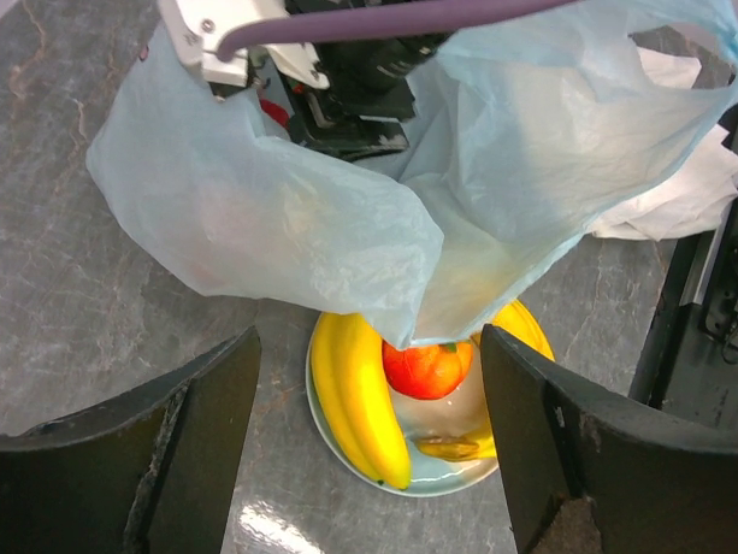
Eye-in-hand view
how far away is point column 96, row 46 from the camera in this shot 45.1 cm
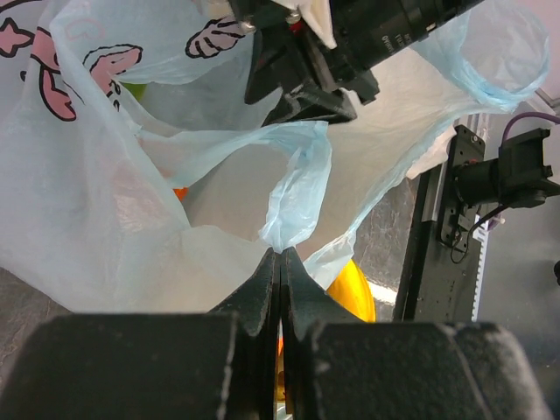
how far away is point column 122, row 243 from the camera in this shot 24.4 cm
